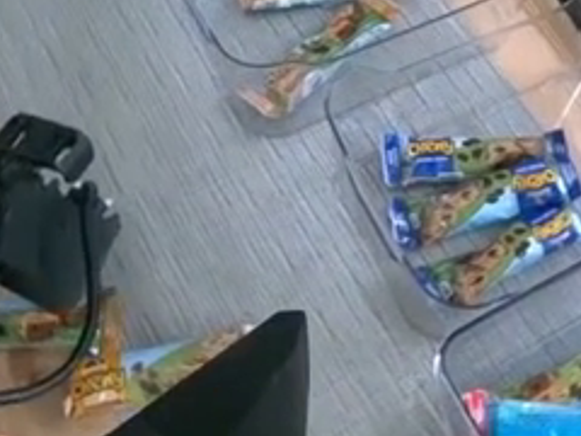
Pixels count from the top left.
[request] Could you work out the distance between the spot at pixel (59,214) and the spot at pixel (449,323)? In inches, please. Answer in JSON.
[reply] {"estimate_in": 10}
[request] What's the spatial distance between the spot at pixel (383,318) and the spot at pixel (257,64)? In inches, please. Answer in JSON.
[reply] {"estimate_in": 9}
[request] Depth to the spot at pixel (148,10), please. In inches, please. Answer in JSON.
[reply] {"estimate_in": 25}
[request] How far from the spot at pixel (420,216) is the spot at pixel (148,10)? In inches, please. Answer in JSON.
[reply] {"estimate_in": 11}
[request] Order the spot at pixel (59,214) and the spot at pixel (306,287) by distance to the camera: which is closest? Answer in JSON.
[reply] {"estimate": "spot at pixel (59,214)"}
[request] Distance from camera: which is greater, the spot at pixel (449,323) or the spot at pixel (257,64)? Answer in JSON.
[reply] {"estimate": "spot at pixel (257,64)"}
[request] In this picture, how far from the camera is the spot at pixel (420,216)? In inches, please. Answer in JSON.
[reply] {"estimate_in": 21}
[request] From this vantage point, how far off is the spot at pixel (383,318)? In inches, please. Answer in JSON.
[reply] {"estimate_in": 21}
